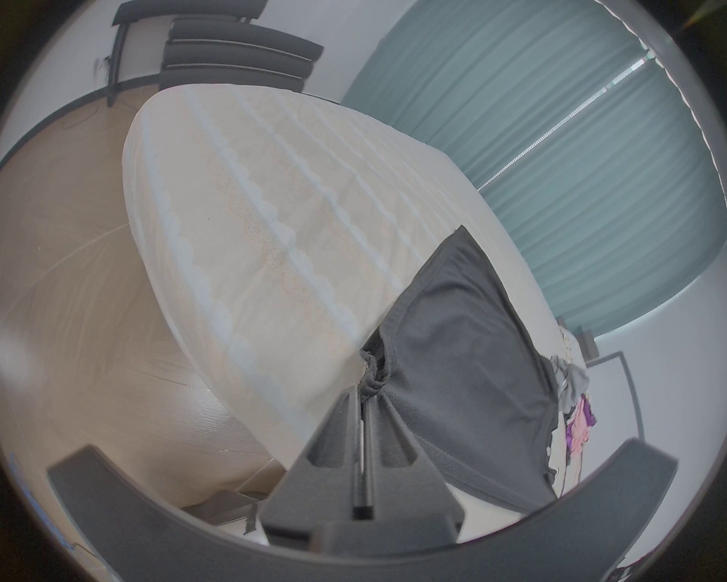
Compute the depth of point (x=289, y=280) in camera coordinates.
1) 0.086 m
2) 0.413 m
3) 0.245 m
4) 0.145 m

4

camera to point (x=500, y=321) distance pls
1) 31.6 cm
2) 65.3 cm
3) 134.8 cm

1

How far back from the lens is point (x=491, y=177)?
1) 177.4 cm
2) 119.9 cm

2

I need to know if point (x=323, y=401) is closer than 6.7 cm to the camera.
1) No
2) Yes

1

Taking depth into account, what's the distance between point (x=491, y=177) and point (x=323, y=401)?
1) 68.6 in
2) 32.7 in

1

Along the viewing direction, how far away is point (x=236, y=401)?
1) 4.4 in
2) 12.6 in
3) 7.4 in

1

